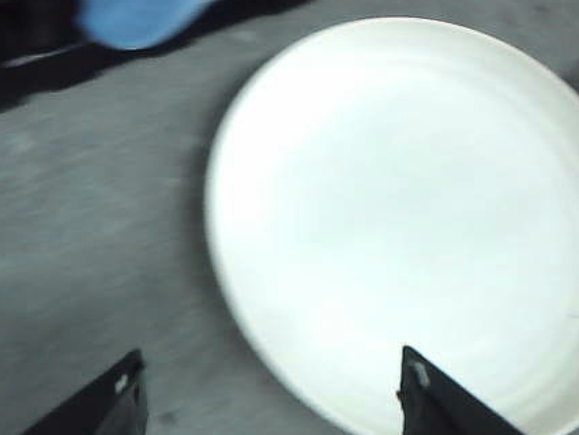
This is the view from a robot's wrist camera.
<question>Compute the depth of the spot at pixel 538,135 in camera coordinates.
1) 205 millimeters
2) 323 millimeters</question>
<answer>2</answer>
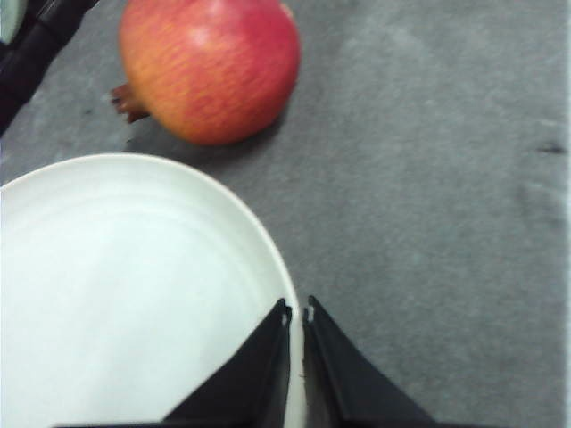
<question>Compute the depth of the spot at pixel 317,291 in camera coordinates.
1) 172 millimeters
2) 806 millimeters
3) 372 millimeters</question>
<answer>1</answer>
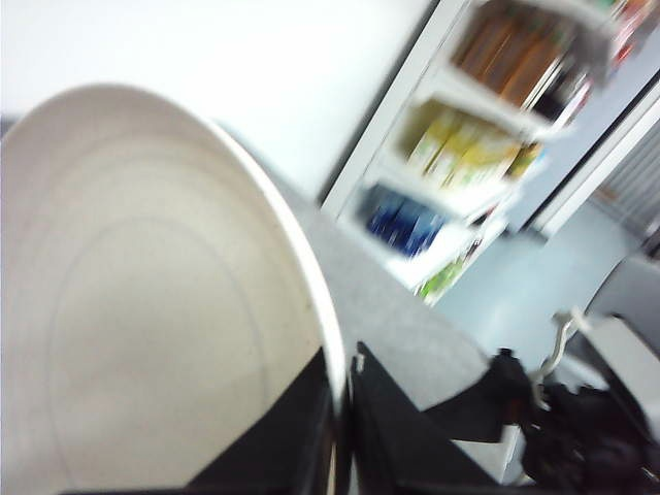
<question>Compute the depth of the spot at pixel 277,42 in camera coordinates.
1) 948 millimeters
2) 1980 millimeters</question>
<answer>1</answer>
